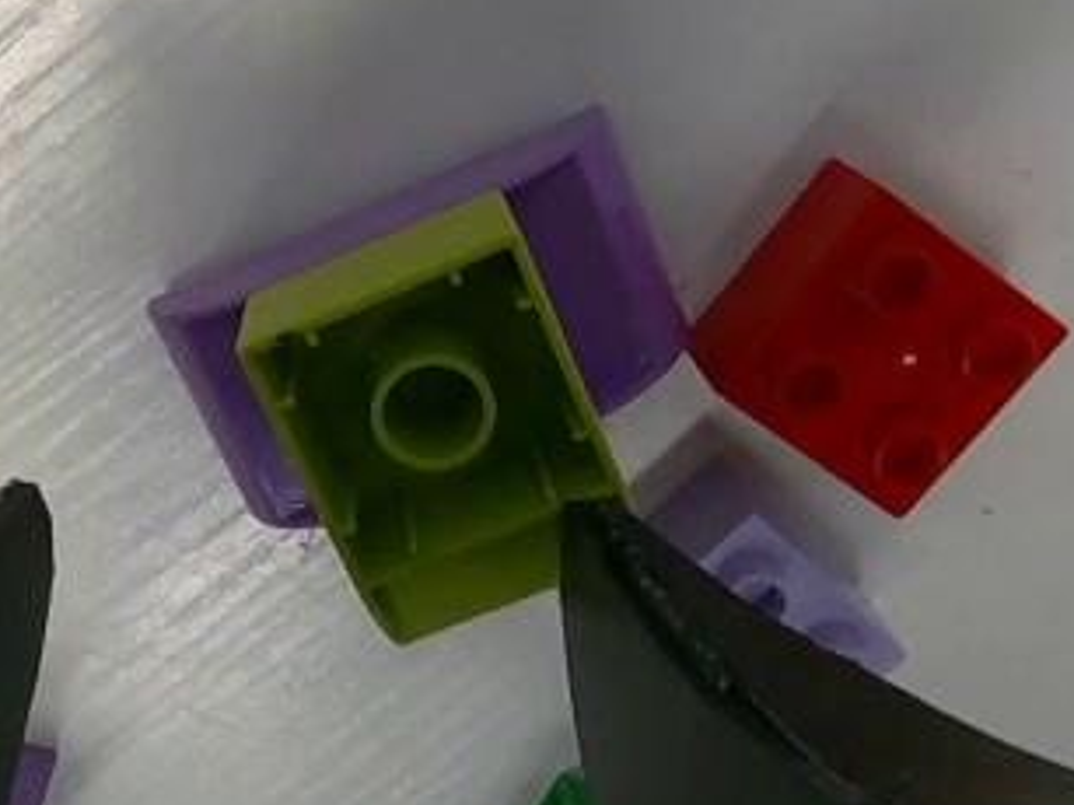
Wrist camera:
<question>To make space for a caption beside the red brick @ (879,334), away from the upside-down lime brick @ (432,411), should the image be padded on the right or left edge?</question>
<answer>Right</answer>
<question>From the camera's view, the space between the upside-down lime brick @ (432,411) and the red brick @ (879,334) lies on which side of the upside-down lime brick @ (432,411), left or right?</question>
<answer>Right</answer>
